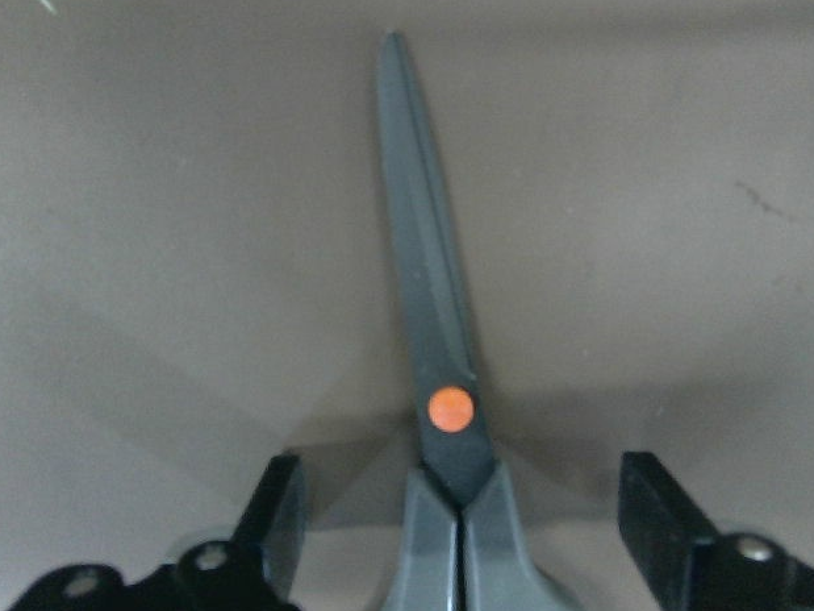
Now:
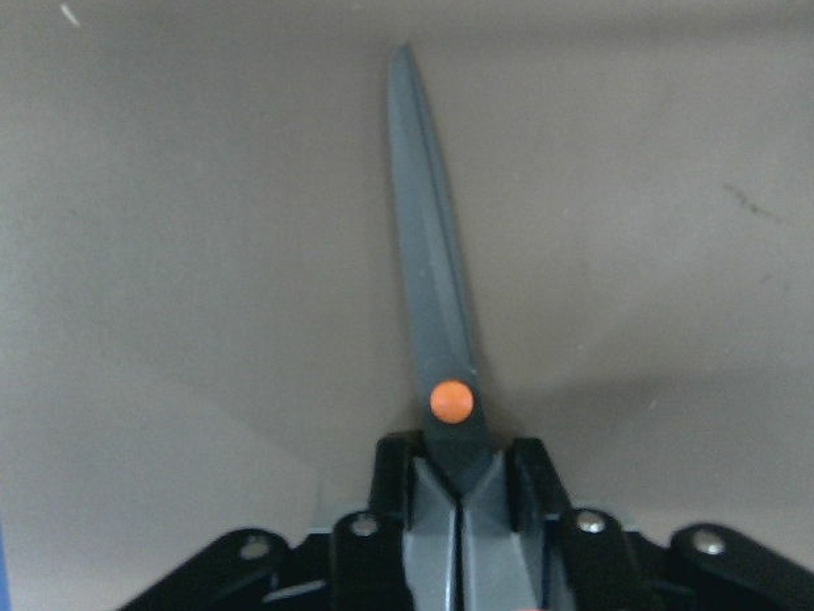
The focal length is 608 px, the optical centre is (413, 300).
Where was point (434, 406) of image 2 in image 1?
[432, 414]
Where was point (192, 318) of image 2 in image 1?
[176, 322]
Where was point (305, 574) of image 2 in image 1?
on the gripper
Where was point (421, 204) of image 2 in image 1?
[418, 202]
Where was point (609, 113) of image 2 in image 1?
[615, 107]
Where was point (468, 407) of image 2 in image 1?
[468, 415]
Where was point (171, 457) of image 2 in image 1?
[154, 469]
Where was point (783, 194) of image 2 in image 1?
[797, 191]
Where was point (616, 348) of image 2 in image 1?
[622, 353]
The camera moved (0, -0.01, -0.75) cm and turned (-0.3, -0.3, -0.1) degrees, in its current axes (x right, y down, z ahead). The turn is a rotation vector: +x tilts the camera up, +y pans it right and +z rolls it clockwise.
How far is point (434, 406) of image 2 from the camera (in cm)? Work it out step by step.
In image 1: (432, 414)
Lens distortion: small
With the camera's turn undone = (432, 414) rotated by (0.3, 0.3, 0.1) degrees = (435, 411)
Disparity in y = 411 - 406 = 5 px, too small to triangulate
Depth by eye ≈ 14.3 cm
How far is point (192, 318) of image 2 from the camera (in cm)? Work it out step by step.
In image 1: (176, 322)
Lens distortion: small
With the camera's turn undone = (176, 322) rotated by (0.3, 0.3, 0.1) degrees = (180, 318)
Disparity in x = 180 - 192 = -12 px
Pixels from centre = 180 - 413 = -233 px
Depth = (focal length · move right - pixels from centre · move ahead) / disparity = (608 · 0 - (-233) · (-0.75)) / (-12) = (0 - 174.75) / (-12) = -174.75 / (-12) = 14.6 cm
